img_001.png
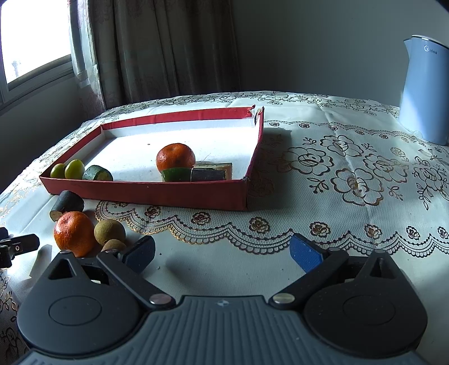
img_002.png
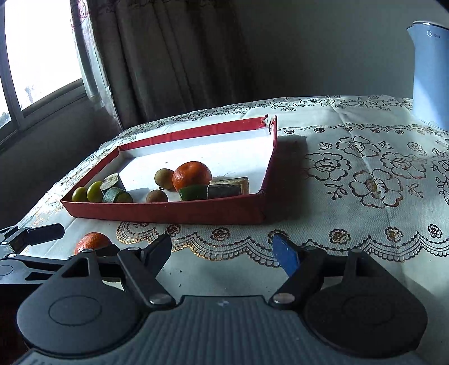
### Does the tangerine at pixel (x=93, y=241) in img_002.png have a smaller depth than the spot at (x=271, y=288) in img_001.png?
No.

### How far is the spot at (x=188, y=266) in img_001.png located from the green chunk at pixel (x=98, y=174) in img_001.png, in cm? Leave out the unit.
15.6

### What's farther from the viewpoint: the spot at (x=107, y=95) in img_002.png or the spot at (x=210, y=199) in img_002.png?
spot at (x=107, y=95) in img_002.png

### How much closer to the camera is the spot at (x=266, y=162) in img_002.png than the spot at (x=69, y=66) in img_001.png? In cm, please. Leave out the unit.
34.0

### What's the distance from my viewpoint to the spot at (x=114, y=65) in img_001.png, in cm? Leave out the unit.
62.4

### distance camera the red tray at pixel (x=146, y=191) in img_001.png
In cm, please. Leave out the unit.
19.2

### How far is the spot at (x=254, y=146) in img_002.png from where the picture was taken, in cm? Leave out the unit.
30.8

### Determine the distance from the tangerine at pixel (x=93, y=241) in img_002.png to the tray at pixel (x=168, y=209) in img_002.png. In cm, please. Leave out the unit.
8.2

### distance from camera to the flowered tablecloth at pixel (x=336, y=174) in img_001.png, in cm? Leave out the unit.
21.6

